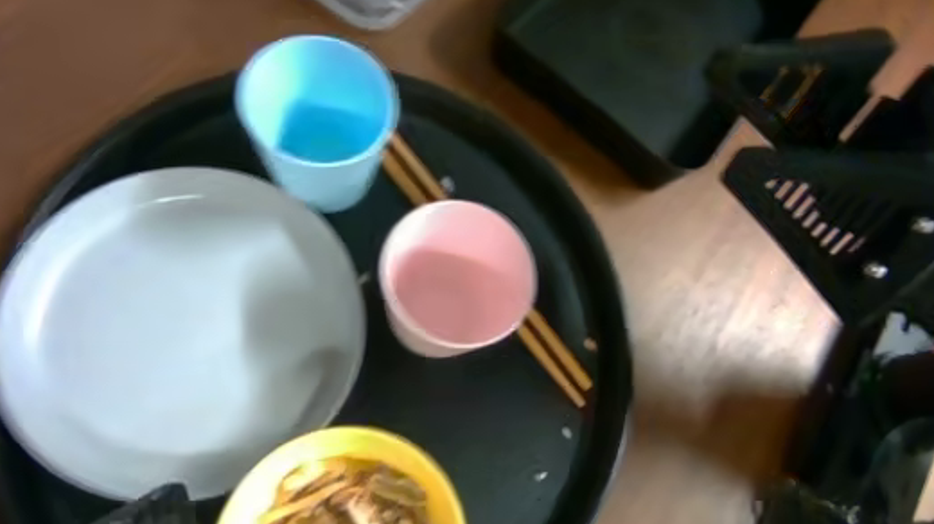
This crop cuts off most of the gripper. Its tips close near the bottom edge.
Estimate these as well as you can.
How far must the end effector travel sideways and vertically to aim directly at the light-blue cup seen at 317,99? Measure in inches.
3.8 to the left, 1.3 up
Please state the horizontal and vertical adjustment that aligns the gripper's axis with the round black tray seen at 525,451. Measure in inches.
1.0 to the right, 6.4 down
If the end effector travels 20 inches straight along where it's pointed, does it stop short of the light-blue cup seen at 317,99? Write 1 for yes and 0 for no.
0
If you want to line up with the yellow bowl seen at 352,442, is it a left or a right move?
left
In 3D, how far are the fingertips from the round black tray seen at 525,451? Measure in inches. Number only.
10.6
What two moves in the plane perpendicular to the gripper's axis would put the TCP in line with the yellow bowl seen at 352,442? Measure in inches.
2.8 to the left, 5.1 down
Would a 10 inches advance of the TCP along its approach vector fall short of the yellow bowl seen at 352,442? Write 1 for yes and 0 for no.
0
